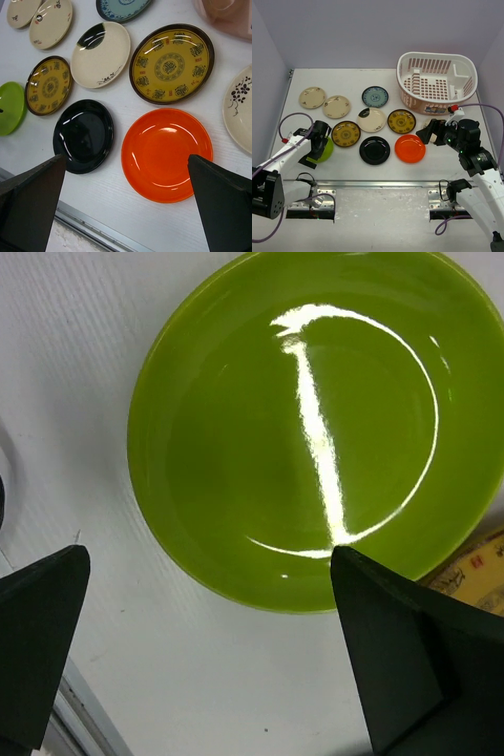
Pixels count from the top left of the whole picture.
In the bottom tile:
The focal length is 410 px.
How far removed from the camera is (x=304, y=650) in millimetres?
226

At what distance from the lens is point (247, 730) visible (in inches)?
9.69

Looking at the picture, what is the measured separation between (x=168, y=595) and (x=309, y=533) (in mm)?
76

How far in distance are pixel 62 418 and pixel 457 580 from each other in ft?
0.66

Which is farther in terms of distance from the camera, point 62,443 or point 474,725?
point 62,443

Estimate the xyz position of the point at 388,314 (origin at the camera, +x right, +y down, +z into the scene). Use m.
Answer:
(0.052, -0.073, 0.162)

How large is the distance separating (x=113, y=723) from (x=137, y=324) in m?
0.21

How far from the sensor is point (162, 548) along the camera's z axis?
6.98 inches

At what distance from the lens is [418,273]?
0.494 feet

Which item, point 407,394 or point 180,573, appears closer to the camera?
point 407,394

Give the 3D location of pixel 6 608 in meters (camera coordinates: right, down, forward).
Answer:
(-0.057, 0.024, 0.091)

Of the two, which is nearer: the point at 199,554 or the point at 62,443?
the point at 62,443

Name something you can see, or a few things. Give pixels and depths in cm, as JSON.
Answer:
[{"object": "lime green plate", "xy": [327, 430], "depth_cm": 17.9}]

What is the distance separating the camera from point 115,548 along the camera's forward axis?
0.19 m

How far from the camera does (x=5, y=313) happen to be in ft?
0.48

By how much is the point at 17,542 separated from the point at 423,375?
0.19m

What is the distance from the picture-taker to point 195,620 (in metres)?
0.21

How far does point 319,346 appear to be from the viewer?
16.5cm
